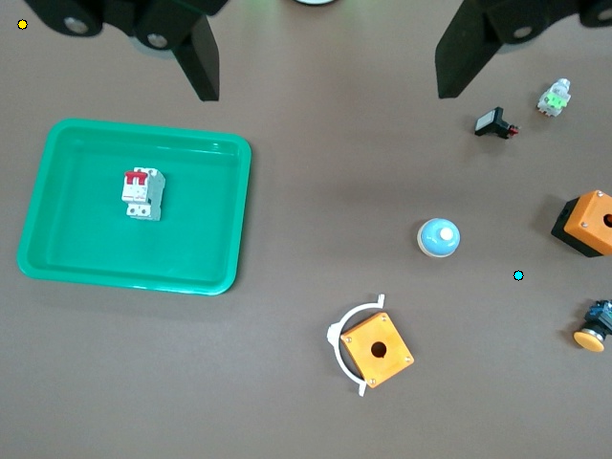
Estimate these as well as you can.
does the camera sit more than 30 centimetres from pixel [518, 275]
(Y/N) Y
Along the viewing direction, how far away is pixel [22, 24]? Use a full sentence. Relative to the camera, pixel [22, 24] sits at a depth of 66.9 centimetres.
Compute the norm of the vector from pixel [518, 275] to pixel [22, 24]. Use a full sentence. The segment joining pixel [518, 275] and pixel [22, 24] has a length of 97.8 centimetres.
